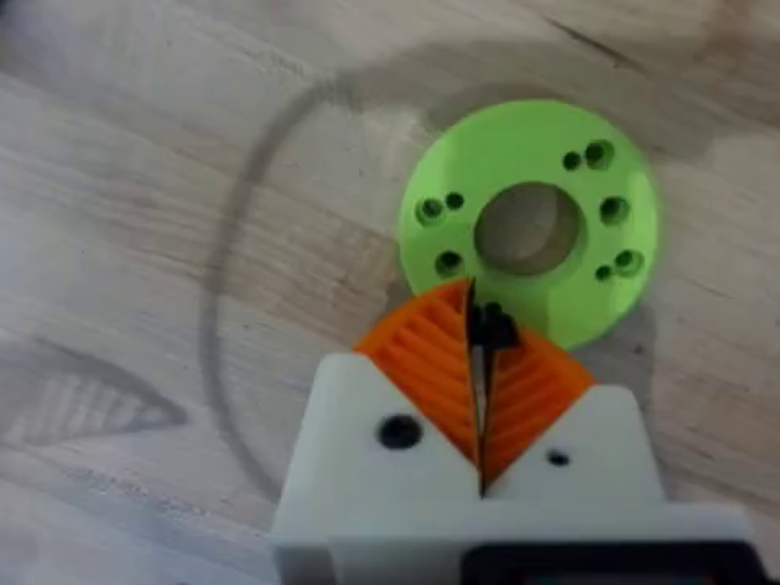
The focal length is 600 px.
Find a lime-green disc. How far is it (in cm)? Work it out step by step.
Position in the image: (537, 140)
Opposite edges: (414, 170), (654, 257)
Size in the image = √((654 - 414)² + (257 - 170)²) = 255 px
Physical size ≈ 8.8 cm
Distance = focal length · physical size / size in the image = 600 · 8.8 / 255 = 20.7 cm
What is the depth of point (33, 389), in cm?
22.9
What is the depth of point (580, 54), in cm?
20.3
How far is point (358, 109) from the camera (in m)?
0.21
